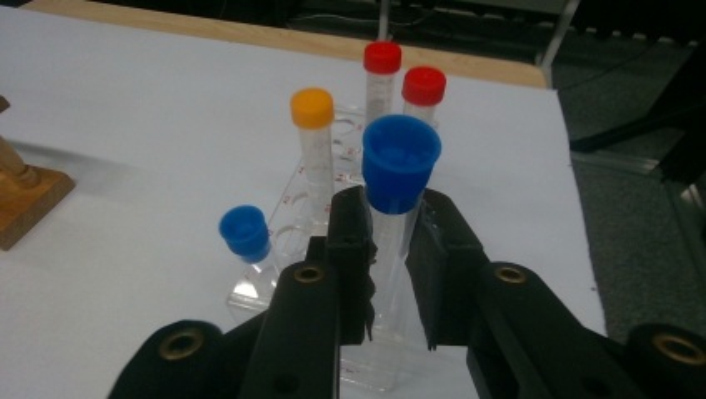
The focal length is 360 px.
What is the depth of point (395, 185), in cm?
7.4
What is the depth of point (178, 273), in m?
0.245
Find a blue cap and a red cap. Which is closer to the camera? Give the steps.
Blue cap: at (400, 140), depth ≈ 7.4 cm
Red cap: at (425, 78), depth ≈ 17.6 cm
Compare the depths: 7.4 < 17.6
Closer to the camera: blue cap
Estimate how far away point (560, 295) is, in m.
0.238
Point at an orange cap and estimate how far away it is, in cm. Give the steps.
Location: (312, 100)
Edges: (292, 108), (332, 108)
Apparent span = 332 - 292 = 40 px
Real span ≈ 1.9 cm
Distance from the camera = focal length × real span / apparent span = 360 × 1.9 / 40 = 17.1 cm
